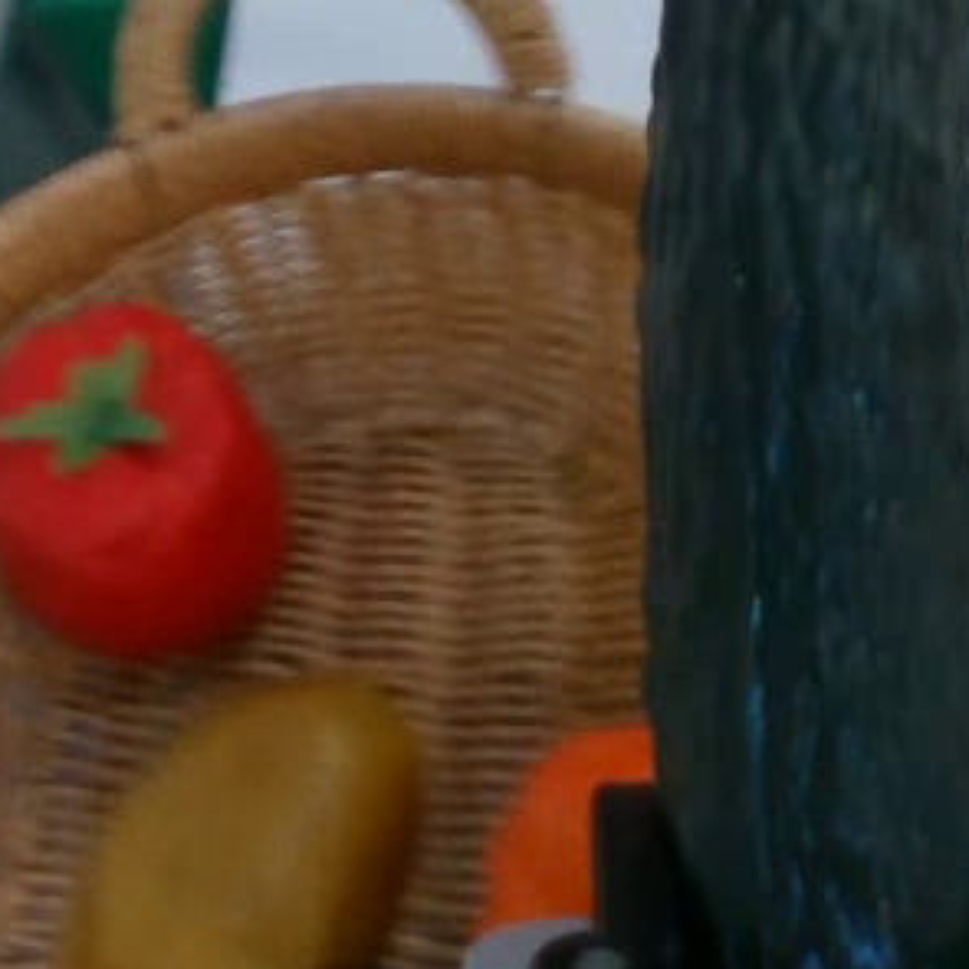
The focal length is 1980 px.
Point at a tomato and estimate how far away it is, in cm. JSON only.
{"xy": [123, 477], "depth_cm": 41.8}
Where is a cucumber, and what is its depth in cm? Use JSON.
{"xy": [822, 484], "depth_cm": 15.4}
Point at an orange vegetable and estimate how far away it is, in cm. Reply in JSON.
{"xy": [566, 822], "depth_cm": 35.1}
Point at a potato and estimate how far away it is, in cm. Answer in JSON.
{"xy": [247, 872], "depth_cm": 37.6}
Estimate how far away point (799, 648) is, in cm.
15.1
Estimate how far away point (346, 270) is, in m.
0.478
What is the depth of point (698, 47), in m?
0.167
